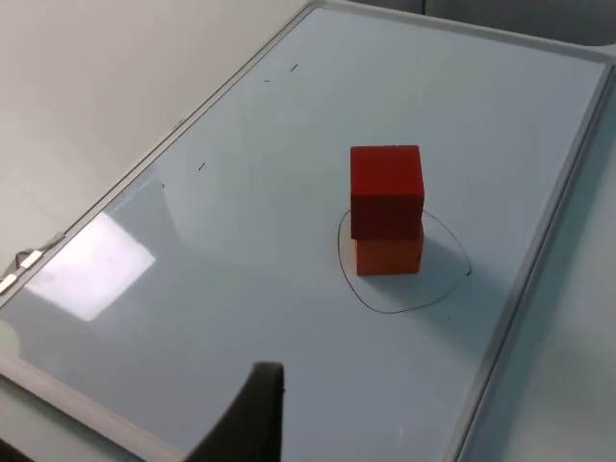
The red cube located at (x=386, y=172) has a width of 49 mm.
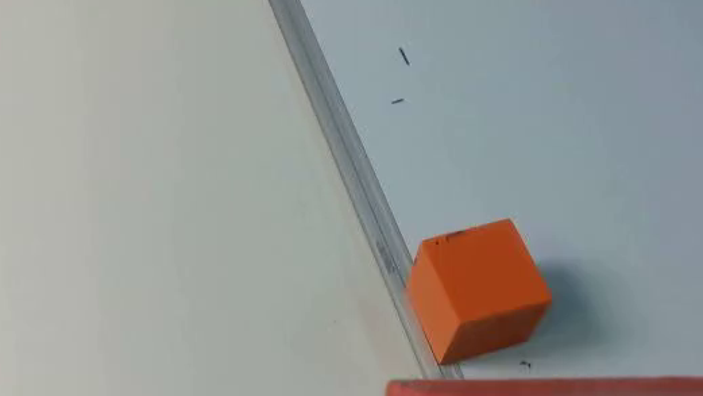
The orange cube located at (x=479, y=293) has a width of 69 mm.
